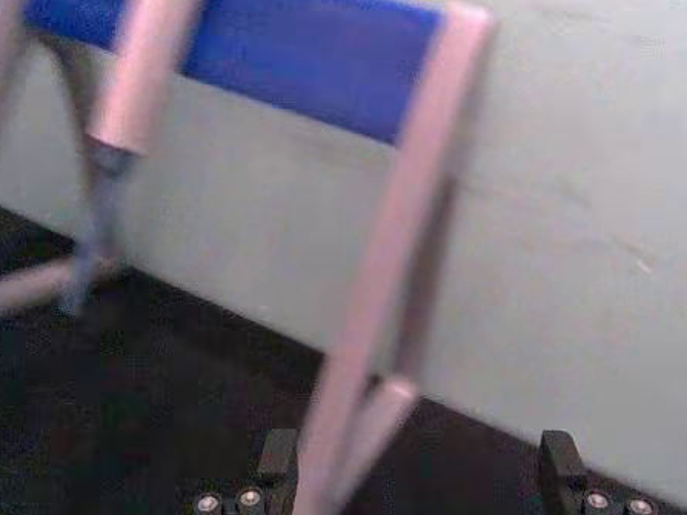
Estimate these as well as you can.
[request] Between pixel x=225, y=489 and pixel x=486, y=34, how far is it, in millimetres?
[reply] Close to 279mm.
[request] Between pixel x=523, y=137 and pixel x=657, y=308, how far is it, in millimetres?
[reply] Close to 141mm.
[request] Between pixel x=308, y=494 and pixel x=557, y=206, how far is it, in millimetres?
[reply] Close to 233mm.
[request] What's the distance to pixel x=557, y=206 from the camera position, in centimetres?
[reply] Somewhere near 38.7cm.
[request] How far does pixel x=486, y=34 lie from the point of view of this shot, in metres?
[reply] Close to 0.276m.
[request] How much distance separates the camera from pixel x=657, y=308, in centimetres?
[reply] About 37.6cm from the camera.
